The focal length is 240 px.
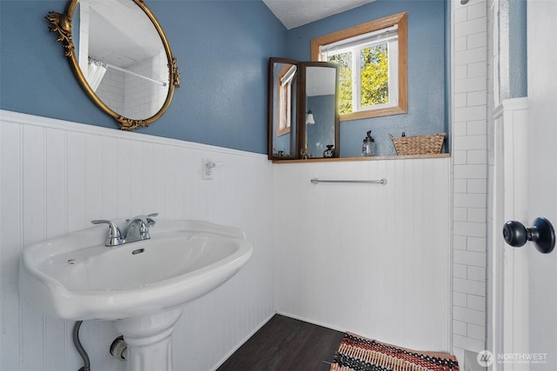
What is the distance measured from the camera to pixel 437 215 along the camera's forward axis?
1469 mm

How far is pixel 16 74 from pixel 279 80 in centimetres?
163

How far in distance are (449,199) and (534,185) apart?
1016mm

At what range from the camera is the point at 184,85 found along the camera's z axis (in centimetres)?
128

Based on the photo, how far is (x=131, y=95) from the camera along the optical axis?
1.04m

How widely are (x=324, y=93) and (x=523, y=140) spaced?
1635 millimetres

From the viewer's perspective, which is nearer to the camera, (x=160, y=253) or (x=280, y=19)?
(x=160, y=253)

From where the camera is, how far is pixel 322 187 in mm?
1817

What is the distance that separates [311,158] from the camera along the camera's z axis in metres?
2.02

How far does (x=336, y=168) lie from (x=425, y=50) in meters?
1.11

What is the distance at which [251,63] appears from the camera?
1.79 metres

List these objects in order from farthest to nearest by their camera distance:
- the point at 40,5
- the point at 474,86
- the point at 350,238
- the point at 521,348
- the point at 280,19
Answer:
the point at 280,19 > the point at 350,238 > the point at 474,86 > the point at 40,5 > the point at 521,348

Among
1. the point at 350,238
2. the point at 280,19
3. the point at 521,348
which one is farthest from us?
the point at 280,19

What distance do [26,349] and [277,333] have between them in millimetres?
1384

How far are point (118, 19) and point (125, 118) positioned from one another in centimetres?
41

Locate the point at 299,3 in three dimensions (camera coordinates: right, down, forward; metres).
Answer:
(0.18, -1.50, 2.01)

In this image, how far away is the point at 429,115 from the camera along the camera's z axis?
5.95 feet

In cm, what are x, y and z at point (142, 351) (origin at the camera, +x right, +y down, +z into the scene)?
(-41, 50, 73)

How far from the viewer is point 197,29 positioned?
53.3 inches

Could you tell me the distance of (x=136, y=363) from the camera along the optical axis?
0.74m

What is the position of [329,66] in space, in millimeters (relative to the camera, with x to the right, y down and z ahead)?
(444, -1039, 2129)

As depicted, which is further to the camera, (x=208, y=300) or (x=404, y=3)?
(x=404, y=3)
